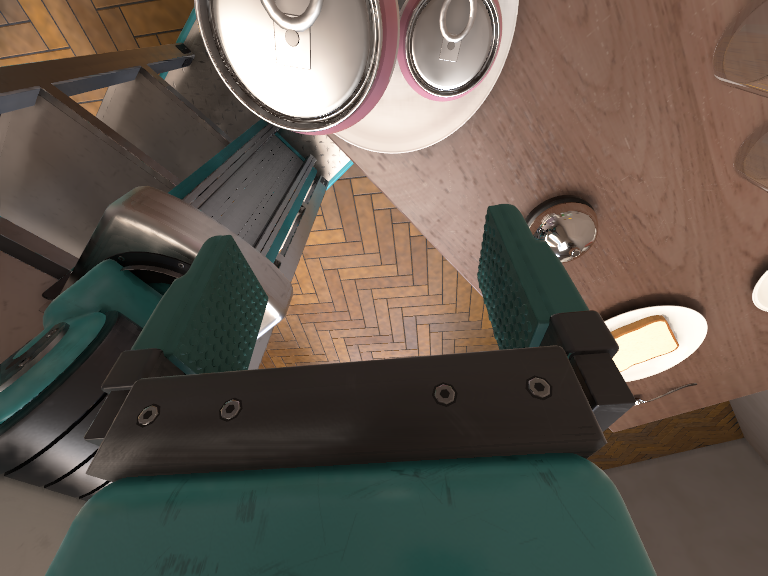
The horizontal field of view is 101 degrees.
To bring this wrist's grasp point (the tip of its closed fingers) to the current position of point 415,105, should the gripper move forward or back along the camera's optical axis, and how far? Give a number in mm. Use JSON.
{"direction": "forward", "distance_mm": 177}

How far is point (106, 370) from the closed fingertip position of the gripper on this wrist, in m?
0.189

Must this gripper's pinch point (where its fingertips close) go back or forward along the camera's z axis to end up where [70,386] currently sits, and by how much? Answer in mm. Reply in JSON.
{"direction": "forward", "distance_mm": 52}

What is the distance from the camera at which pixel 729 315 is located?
19.41 inches

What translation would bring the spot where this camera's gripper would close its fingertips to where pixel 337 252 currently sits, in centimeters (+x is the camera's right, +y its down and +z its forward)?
(-20.7, -15.2, 134.1)

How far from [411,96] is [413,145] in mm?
43

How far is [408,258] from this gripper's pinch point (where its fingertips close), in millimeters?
1365

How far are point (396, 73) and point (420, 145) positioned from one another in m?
0.066

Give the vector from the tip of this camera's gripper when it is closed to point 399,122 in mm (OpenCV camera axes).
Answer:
(24, -152, 185)

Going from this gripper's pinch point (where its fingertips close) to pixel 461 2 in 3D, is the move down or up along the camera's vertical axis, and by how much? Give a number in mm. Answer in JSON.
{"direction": "up", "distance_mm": 147}

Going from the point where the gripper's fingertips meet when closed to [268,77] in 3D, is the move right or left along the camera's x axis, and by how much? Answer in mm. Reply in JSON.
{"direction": "left", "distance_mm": 30}

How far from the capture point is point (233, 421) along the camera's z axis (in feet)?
0.206

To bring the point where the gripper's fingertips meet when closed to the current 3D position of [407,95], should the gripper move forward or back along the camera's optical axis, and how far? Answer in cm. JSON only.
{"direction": "forward", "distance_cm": 17.3}

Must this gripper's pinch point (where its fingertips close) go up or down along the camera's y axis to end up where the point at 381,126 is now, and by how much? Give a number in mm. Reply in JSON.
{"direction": "up", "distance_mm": 149}

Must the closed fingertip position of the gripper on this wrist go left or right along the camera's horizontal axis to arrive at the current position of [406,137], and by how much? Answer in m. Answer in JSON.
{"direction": "right", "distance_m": 0.031}

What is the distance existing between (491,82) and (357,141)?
133 millimetres

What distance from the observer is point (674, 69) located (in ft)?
0.955

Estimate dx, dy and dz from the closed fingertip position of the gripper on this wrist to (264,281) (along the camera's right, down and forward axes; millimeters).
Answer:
(-107, 6, 175)

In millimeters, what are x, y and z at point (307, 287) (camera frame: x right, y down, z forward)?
(-390, -3, 1616)

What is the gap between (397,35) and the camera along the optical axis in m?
0.106
